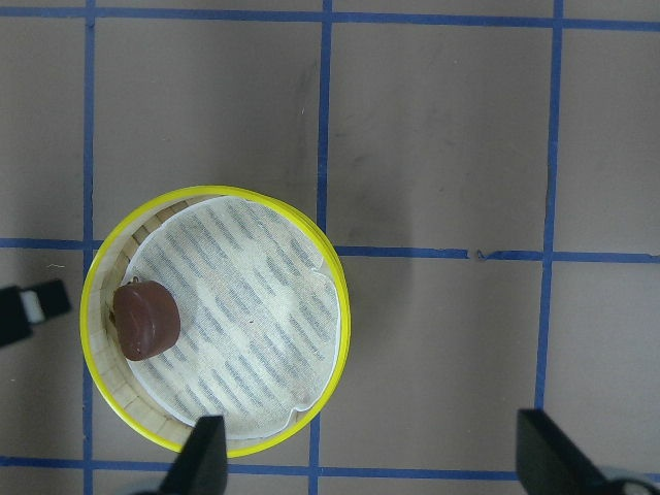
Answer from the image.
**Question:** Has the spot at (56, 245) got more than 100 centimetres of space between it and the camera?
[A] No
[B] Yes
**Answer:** [A]

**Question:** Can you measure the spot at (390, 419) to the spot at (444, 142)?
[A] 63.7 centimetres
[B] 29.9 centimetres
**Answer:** [B]

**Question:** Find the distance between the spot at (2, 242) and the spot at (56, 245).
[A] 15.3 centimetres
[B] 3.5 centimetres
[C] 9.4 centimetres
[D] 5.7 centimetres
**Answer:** [D]

